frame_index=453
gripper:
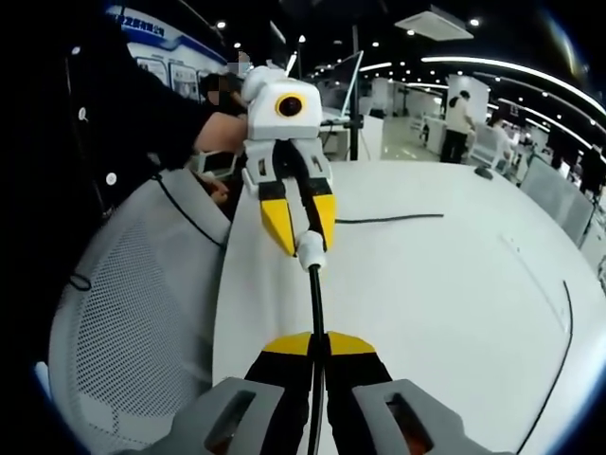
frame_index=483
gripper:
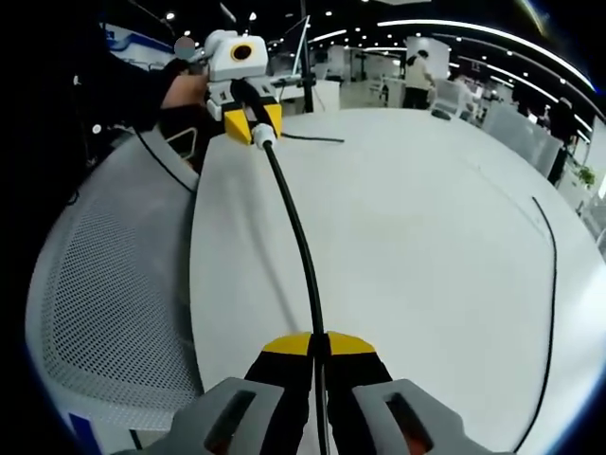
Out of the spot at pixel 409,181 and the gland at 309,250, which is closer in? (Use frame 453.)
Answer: the gland at 309,250
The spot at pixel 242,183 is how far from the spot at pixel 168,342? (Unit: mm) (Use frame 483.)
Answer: 268 mm
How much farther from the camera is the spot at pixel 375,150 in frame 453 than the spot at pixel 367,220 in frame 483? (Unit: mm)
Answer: 1771 mm
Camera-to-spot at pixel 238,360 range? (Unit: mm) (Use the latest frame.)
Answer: 138 mm
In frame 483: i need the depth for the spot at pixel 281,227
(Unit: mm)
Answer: 242 mm
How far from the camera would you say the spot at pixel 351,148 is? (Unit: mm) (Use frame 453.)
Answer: 760 mm
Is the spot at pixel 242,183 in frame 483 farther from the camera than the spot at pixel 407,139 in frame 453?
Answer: no
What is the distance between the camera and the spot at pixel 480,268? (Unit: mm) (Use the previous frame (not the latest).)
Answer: 252 mm
